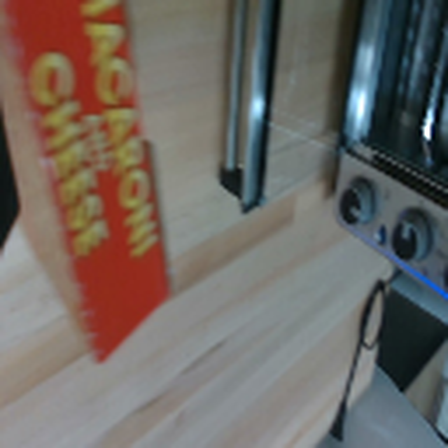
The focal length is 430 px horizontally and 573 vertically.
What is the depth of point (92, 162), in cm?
14.8
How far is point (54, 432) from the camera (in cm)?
36.3
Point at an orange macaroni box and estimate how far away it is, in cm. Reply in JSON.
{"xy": [71, 57], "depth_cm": 13.4}
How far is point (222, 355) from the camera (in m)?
0.49
